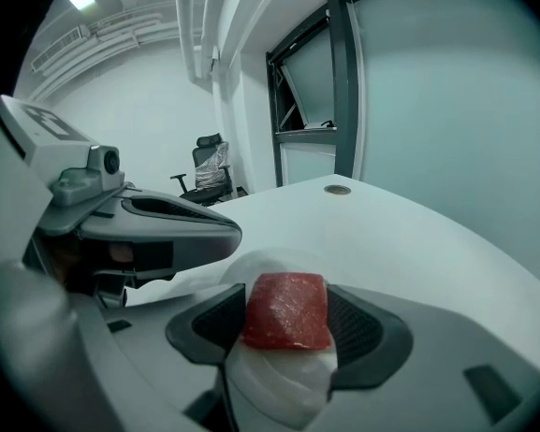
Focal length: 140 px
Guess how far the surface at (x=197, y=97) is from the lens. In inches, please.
The surface at (x=197, y=97) sits about 66.1 in away.
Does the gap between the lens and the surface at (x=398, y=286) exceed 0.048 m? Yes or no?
Yes.
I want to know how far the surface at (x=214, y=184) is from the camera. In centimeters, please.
I'd say 184.4 cm.
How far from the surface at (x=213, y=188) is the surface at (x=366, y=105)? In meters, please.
Just about 1.728 m.
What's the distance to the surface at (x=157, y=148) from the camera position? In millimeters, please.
1785 mm.
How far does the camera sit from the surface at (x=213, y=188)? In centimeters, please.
Maybe 174.6 cm.
